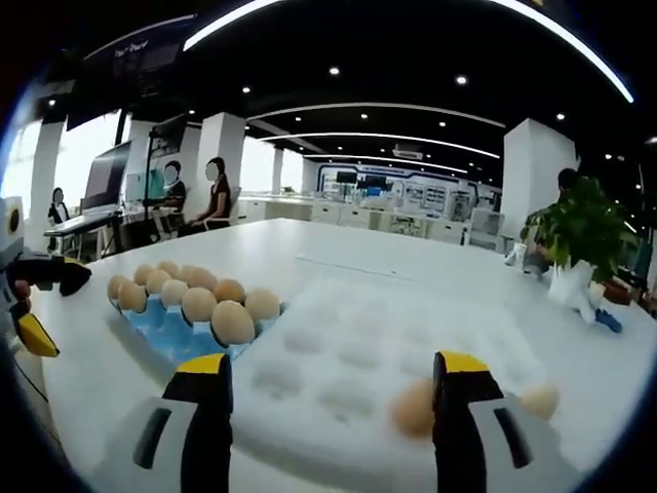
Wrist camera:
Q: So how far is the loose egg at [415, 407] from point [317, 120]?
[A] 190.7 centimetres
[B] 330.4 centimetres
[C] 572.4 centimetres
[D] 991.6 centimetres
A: C
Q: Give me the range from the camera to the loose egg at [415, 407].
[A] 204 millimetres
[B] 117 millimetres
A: B
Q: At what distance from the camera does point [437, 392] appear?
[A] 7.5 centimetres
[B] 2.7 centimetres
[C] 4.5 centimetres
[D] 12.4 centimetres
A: A
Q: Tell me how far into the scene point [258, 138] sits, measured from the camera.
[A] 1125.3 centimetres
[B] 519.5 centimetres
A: B
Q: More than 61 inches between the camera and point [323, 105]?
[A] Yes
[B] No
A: A
